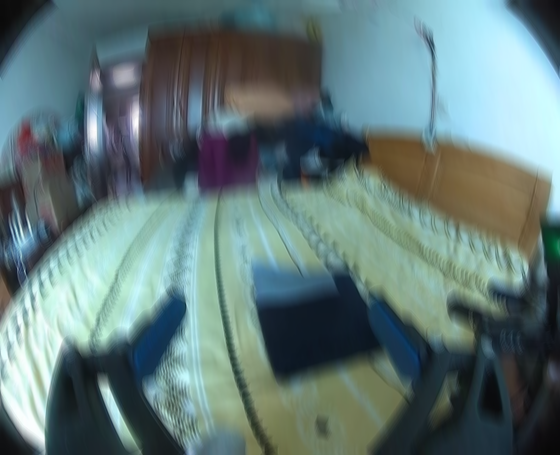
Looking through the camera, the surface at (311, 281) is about 26 inches away.
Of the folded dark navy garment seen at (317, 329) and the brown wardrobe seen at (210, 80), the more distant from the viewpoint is the brown wardrobe.
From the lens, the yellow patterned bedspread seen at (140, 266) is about 26 inches away.
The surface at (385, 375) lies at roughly 14 inches from the camera.
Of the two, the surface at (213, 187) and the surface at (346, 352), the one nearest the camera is the surface at (346, 352).
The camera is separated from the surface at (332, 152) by 60 inches.
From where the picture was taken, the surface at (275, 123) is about 65 inches away.
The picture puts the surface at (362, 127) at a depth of 59 inches.
